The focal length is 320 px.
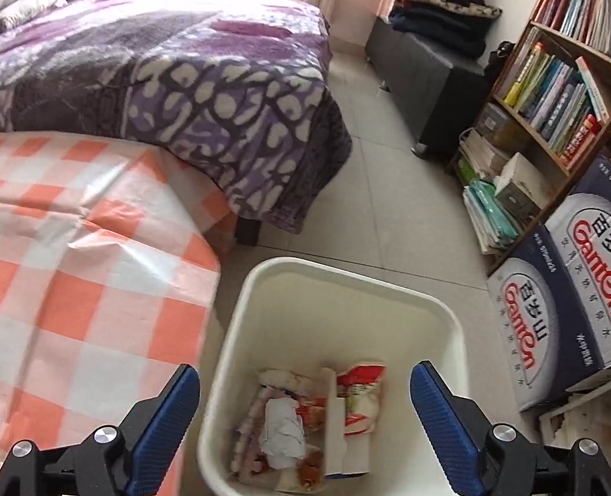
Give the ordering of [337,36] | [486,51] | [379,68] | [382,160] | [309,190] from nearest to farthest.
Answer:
[309,190] → [382,160] → [486,51] → [379,68] → [337,36]

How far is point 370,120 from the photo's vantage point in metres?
1.250

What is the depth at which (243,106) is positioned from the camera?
409 millimetres

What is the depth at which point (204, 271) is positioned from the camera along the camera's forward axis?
0.299 metres

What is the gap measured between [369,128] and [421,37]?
583mm

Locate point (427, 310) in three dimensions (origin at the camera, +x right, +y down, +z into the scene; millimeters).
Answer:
(129, 63, 321)

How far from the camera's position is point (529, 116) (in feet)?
2.419

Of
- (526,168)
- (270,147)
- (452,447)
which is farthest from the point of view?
(526,168)

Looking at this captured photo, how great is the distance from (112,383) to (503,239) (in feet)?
2.729

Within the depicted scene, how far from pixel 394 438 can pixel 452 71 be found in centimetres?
100.6

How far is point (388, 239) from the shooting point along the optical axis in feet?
2.555

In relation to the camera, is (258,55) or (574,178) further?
(574,178)

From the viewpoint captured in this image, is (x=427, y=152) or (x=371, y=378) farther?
(x=427, y=152)

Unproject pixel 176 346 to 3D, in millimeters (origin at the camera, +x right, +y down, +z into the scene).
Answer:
(-100, 74, 228)

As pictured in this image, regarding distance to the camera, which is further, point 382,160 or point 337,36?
point 337,36

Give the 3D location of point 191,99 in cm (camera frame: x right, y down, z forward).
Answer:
(-15.7, -21.2, 40.2)

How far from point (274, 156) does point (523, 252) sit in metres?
0.610

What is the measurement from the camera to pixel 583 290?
18.13 inches

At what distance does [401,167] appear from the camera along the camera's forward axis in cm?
104.0

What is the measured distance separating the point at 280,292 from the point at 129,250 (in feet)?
0.503

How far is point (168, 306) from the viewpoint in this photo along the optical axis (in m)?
0.247

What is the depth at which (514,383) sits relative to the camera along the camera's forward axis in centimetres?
57.3

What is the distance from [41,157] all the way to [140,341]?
1.083 feet
